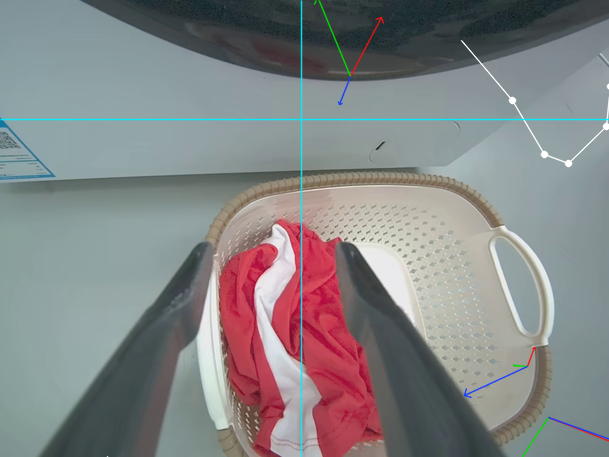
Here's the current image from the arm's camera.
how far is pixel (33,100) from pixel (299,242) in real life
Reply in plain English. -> I'd say 9.9 inches.
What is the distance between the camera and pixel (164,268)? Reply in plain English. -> Looks like 13.1 inches.
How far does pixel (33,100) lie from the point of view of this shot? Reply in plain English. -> Depth: 8.3 inches.
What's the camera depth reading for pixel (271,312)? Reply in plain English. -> About 10.4 inches from the camera.
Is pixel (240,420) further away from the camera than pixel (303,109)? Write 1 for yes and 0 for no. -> 0
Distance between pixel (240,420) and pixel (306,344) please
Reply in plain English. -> Looks like 3.1 inches.
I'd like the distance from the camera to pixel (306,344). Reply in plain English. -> About 10.0 inches.
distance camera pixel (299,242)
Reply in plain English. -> About 12.3 inches from the camera.
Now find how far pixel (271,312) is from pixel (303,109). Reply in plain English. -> Estimated: 7.3 inches.
